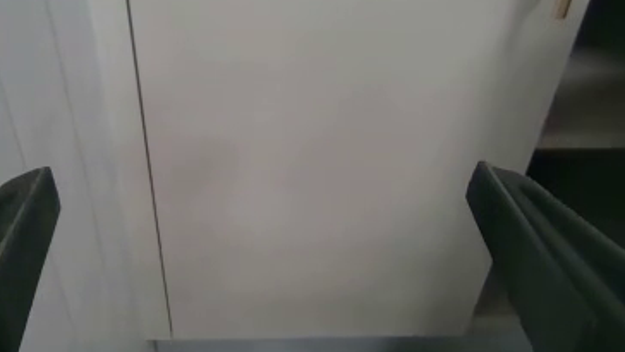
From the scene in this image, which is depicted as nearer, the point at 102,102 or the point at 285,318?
the point at 102,102

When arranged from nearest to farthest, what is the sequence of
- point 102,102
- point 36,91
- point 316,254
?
point 36,91 < point 102,102 < point 316,254

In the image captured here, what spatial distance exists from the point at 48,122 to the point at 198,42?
0.597 feet

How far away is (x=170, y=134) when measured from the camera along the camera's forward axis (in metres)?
0.524

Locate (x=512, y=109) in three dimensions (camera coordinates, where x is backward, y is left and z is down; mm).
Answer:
(-574, -188, -63)

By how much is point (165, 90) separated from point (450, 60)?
25.8 centimetres

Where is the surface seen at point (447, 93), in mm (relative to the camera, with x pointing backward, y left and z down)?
(-553, -123, -76)

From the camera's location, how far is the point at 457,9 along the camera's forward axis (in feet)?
1.659

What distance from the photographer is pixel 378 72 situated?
0.526m

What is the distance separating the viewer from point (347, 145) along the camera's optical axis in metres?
0.567

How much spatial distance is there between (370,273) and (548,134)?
24.1 centimetres

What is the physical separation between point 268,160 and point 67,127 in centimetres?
23.0

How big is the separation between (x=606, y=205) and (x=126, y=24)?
0.542 m

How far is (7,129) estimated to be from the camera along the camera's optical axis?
0.871 feet

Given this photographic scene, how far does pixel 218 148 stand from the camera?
0.543 meters

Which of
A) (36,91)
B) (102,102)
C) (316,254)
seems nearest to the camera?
(36,91)

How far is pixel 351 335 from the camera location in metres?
0.739

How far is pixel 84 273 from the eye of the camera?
0.399 m

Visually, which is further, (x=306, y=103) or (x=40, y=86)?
(x=306, y=103)

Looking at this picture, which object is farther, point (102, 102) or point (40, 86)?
point (102, 102)

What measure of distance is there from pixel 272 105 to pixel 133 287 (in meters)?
0.262

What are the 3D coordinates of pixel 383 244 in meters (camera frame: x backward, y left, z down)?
(-0.654, -0.078, 0.079)

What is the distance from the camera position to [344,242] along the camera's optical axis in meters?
0.642
